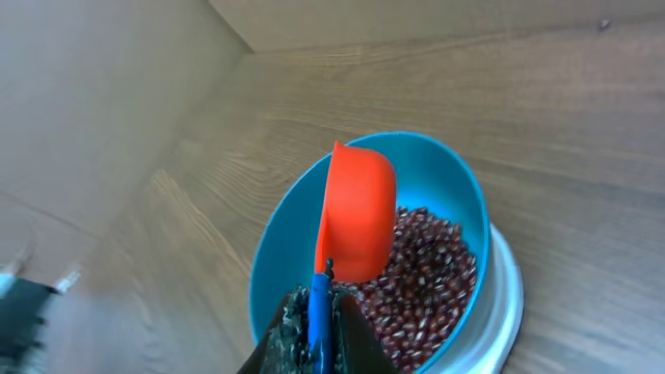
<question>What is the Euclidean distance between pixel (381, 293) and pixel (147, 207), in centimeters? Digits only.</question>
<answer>69.5</answer>
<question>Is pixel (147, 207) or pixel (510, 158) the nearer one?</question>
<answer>pixel (510, 158)</answer>
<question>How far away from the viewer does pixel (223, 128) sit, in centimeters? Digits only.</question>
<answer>73.0</answer>
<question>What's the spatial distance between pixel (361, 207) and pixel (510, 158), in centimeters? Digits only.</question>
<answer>21.1</answer>
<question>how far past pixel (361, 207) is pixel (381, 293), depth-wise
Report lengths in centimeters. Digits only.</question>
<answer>9.4</answer>
